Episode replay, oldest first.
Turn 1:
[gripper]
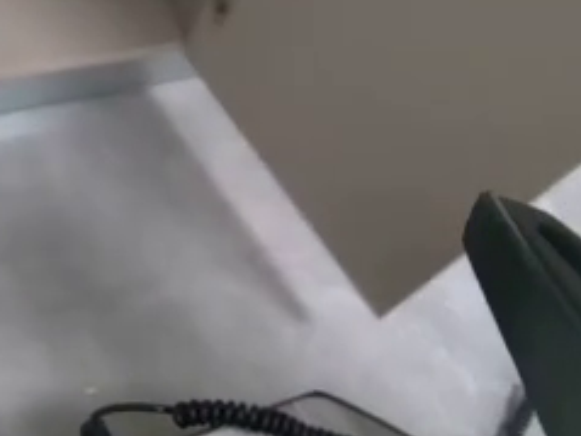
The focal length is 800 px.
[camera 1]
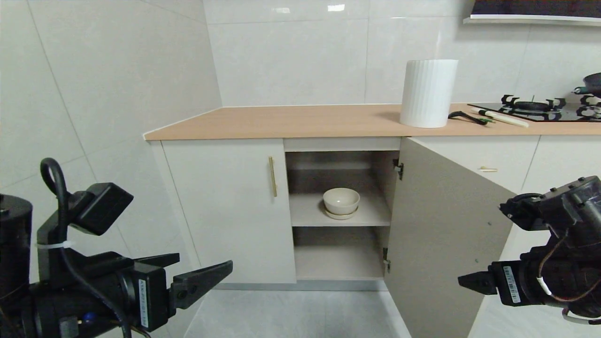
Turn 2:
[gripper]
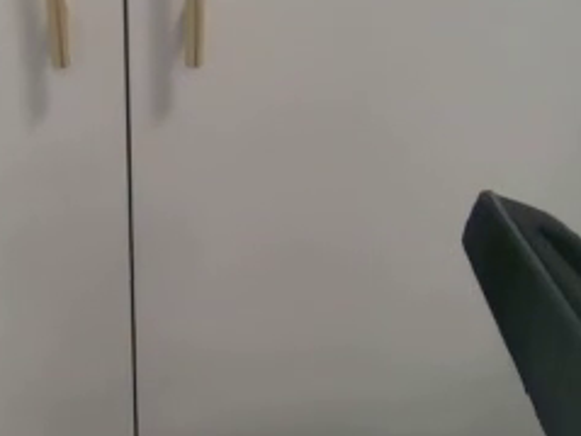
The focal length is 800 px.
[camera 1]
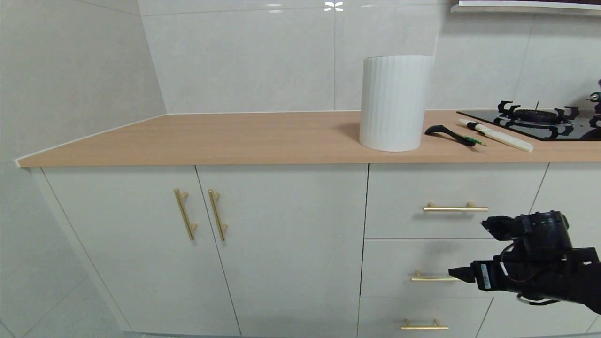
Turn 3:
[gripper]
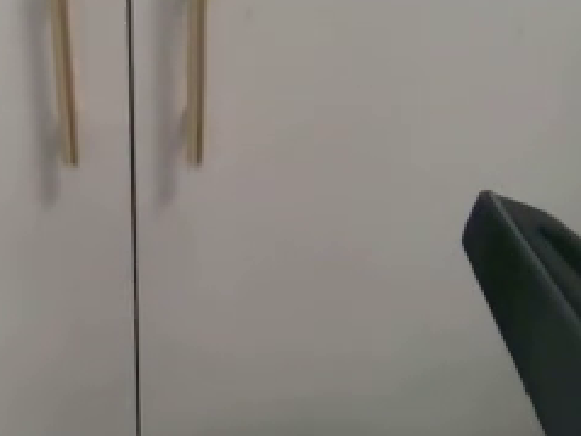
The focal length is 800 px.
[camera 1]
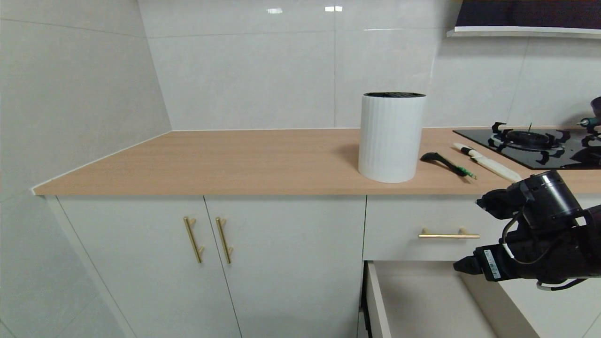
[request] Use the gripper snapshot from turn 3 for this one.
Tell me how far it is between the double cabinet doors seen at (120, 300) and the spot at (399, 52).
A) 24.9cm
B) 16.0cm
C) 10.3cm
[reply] A)
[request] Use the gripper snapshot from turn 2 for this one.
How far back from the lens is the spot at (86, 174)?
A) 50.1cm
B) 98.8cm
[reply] A)
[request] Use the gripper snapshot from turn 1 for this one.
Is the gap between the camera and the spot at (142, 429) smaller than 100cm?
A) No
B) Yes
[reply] B)
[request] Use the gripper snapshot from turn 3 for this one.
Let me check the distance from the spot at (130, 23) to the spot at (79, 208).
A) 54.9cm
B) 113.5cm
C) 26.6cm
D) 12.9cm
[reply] D)
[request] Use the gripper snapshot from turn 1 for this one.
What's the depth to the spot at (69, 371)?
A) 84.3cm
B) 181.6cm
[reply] A)
